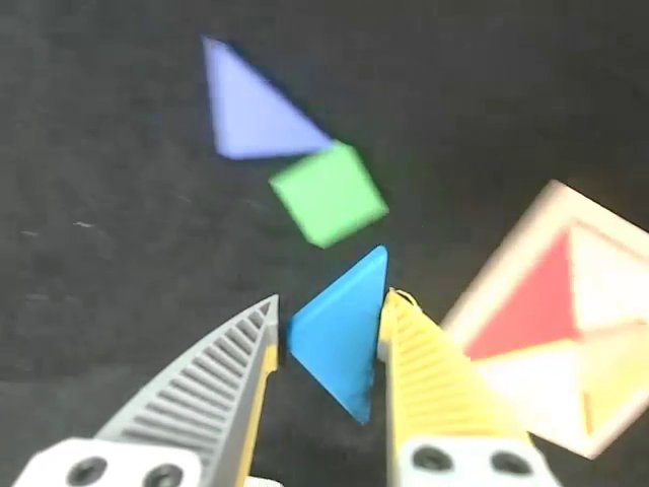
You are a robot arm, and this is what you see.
**Question:** What's the green square at 328,193's width?
**Answer:** 40 millimetres

**Question:** What is the distance between the camera and the tray at 526,232?
**Answer:** 217 millimetres

**Question:** From the tray at 526,232, how far is the green square at 328,193?
**Answer:** 95 millimetres

